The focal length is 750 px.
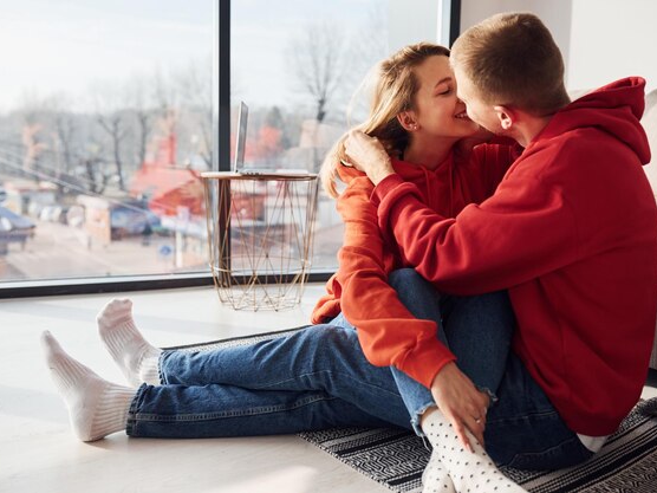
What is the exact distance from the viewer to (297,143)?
3675mm

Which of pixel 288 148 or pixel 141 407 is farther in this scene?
pixel 288 148

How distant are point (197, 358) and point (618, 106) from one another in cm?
99

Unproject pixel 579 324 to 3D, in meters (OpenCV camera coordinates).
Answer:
(0.42, 0.13, 1.23)

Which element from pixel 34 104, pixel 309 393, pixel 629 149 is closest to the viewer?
pixel 629 149

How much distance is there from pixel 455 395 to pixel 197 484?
531mm

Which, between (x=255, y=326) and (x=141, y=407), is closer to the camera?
(x=141, y=407)

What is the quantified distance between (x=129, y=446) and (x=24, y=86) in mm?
2127

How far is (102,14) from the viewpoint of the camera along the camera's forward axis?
325 centimetres

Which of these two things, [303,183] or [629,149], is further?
[303,183]

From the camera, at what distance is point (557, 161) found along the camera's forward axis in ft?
3.86

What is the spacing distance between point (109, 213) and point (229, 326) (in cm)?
112

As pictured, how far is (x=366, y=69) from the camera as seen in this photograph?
149 inches

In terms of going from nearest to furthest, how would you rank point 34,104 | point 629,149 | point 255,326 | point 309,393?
1. point 629,149
2. point 309,393
3. point 255,326
4. point 34,104

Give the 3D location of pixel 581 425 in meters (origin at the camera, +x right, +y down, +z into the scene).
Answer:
(0.44, 0.31, 1.31)

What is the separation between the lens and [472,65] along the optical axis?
4.17 feet

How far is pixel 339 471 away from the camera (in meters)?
1.46

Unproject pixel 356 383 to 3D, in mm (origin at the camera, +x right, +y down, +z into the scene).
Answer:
(54, 268, 1465)

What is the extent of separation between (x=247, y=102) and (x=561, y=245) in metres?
2.54

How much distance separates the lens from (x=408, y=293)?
4.27 ft

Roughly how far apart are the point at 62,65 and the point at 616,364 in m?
2.72

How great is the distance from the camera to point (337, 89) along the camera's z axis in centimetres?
370

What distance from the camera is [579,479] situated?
139cm
